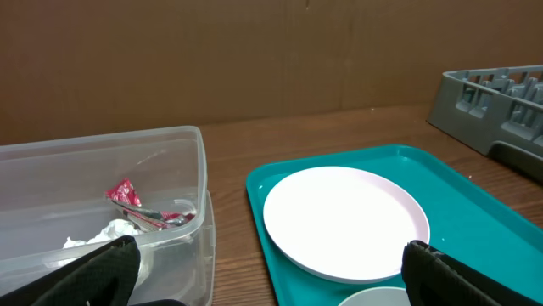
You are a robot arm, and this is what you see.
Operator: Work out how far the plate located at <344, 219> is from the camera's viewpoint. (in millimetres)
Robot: 337 mm.
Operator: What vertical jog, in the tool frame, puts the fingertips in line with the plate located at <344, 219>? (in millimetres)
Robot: Down 148 mm.
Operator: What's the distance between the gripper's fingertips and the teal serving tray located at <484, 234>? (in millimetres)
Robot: 337 mm.
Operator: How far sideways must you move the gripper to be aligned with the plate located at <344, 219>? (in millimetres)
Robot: Right 88 mm.
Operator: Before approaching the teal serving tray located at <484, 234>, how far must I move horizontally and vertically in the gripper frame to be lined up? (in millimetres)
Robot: Right 246 mm, down 151 mm.
